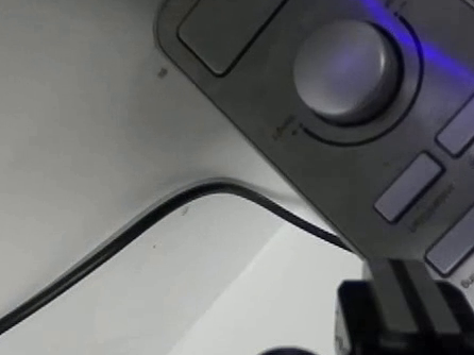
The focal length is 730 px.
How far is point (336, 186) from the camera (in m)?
0.226
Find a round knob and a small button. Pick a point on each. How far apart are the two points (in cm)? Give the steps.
Round knob: pixel (345, 67), depth ≈ 21.8 cm
Small button: pixel (421, 173), depth ≈ 21.4 cm
Gap across the image ≈ 3.9 cm
Depth gap = 21.8 - 21.4 = 0.4 cm
Distance = sqrt(gap across the image^2 + depth gap^2) = sqrt(3.9^2 + 0.4^2) = 3.9 cm
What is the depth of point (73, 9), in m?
0.249
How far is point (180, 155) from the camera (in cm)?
37.2
